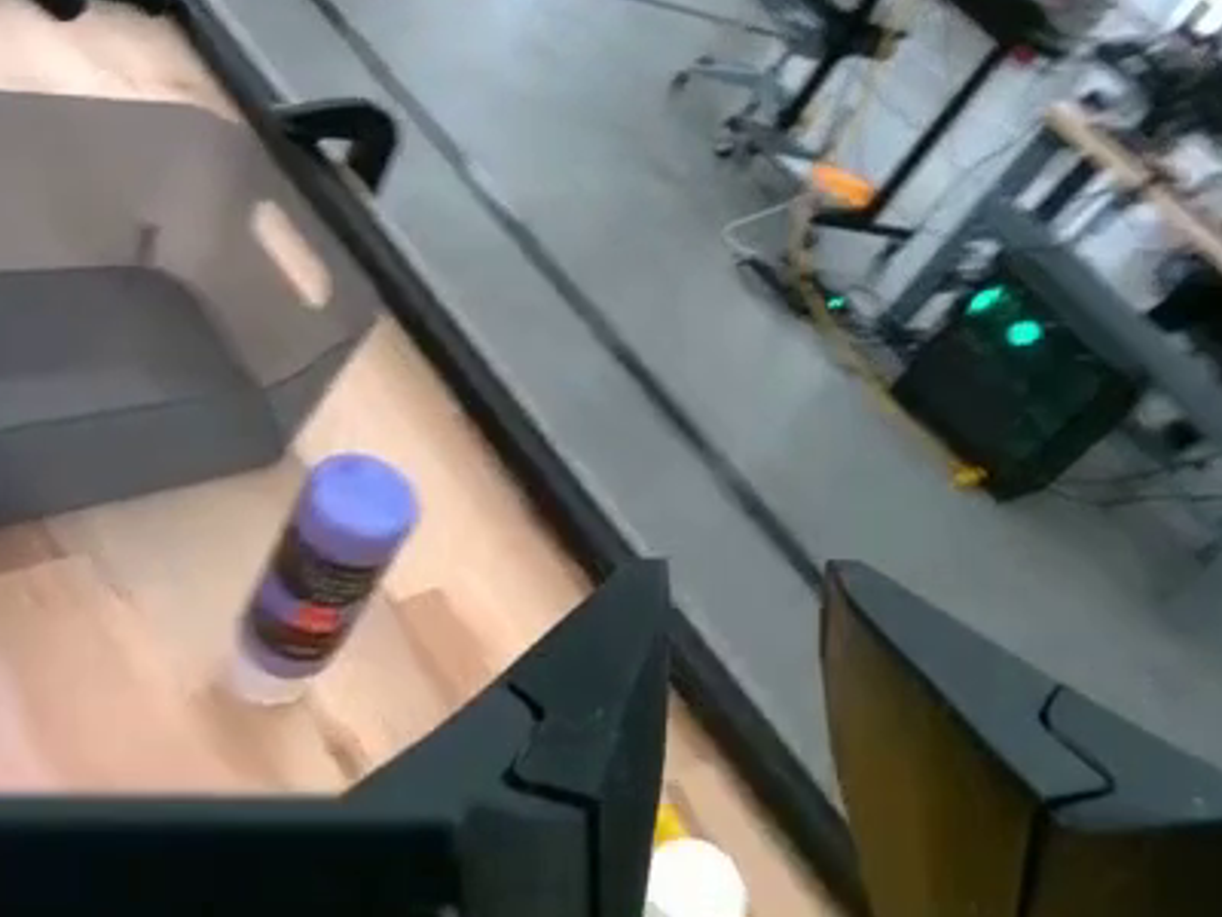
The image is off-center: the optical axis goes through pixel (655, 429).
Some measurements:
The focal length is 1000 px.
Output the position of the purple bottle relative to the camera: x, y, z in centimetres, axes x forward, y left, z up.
28.2, 8.5, -2.6
